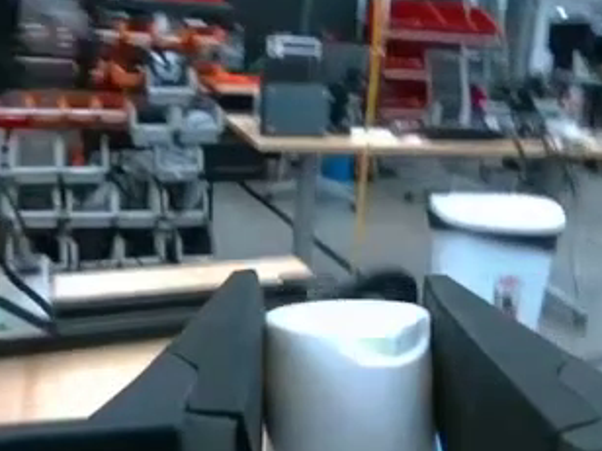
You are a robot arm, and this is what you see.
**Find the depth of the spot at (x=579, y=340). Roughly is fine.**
2.4 m.

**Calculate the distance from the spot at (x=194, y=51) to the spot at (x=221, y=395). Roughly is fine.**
2.0 m.

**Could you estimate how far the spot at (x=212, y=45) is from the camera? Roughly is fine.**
2.0 m.

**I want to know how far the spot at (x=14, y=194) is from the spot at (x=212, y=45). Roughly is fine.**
0.8 m.

